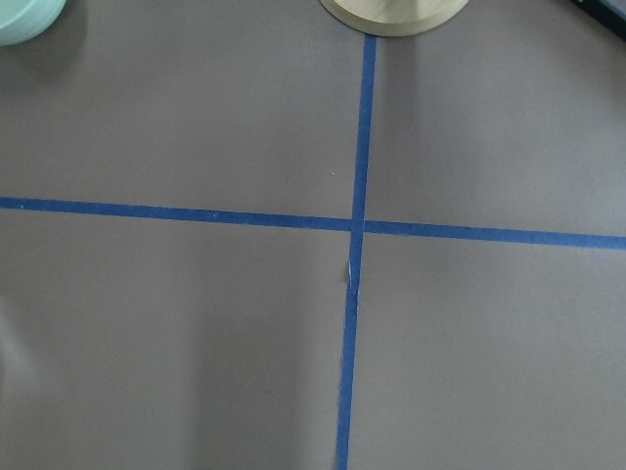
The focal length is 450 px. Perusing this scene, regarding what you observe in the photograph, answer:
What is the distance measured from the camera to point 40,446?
37.8cm

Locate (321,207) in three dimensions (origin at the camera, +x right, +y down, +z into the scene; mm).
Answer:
(6, -22, 374)

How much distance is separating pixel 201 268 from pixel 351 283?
12.5 centimetres

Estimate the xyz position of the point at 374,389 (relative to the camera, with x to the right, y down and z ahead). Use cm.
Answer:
(4.8, 12.5, 36.3)

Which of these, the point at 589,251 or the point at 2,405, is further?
the point at 2,405

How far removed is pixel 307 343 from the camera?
14.50 inches

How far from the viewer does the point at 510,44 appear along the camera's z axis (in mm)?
371

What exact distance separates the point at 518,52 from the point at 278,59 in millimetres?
198

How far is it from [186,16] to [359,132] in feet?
0.596

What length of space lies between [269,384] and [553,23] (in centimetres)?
37.6

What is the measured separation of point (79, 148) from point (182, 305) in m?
0.163

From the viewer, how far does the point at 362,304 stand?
36.7 centimetres

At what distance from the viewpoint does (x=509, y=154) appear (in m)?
0.366

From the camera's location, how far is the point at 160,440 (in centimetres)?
37.2

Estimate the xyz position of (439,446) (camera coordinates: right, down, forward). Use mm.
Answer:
(99, 168, 357)

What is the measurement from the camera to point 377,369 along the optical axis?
363mm

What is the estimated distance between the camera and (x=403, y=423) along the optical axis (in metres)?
0.360

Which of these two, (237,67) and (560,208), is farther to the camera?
(237,67)

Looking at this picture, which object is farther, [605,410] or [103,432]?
[103,432]

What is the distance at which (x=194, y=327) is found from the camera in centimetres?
37.5

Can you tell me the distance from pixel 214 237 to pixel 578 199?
0.973ft
